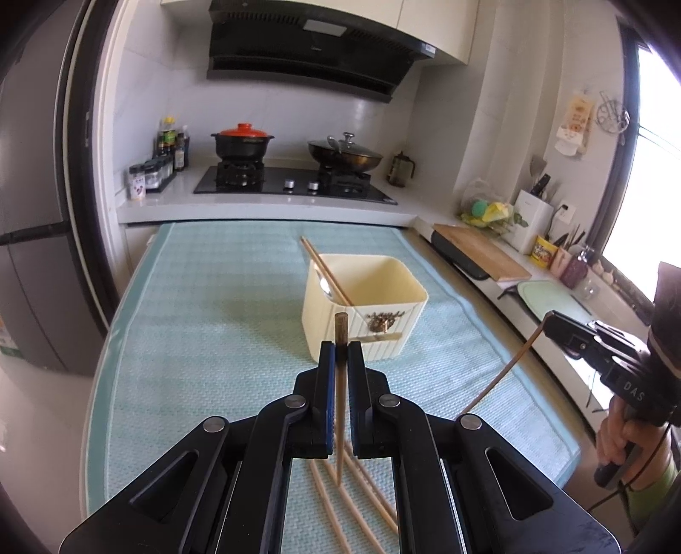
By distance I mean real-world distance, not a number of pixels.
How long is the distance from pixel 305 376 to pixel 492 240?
1.06 metres

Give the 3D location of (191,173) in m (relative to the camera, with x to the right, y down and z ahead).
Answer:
(-0.614, -0.454, 0.912)

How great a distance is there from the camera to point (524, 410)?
361 mm

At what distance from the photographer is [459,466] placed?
0.187ft

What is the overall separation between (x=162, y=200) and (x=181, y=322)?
49.5cm

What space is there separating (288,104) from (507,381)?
1345mm

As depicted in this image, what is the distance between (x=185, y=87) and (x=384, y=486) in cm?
147.8

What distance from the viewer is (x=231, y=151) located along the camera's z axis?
0.82m

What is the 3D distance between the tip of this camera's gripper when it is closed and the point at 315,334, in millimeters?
258

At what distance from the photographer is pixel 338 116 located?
45.04 inches

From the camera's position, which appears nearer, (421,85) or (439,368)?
(439,368)

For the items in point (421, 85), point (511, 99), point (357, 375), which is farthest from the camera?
point (421, 85)

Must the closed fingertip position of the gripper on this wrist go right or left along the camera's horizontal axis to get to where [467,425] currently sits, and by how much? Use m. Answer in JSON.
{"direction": "right", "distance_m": 0.039}

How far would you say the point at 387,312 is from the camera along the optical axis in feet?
1.15

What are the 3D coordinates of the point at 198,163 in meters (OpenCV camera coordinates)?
(-0.679, -0.574, 1.056)

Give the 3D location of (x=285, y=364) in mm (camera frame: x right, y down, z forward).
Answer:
(-80, 124, 382)

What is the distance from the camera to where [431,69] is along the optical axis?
3.240 feet

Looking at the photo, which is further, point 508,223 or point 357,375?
point 508,223

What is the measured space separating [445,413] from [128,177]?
3.330 feet

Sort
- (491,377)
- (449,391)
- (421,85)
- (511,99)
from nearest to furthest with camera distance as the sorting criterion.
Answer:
1. (449,391)
2. (491,377)
3. (511,99)
4. (421,85)

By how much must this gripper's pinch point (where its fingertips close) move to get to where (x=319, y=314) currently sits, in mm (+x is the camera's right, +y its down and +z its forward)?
(-25, 9, 232)

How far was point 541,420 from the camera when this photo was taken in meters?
0.34

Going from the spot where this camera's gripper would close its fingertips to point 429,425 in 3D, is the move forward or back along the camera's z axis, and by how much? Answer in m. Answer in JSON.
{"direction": "back", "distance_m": 0.063}

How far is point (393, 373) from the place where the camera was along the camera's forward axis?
1.320 ft

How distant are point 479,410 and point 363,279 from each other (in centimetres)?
31.2

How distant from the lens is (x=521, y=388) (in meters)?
0.41

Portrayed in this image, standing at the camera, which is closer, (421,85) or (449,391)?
(449,391)
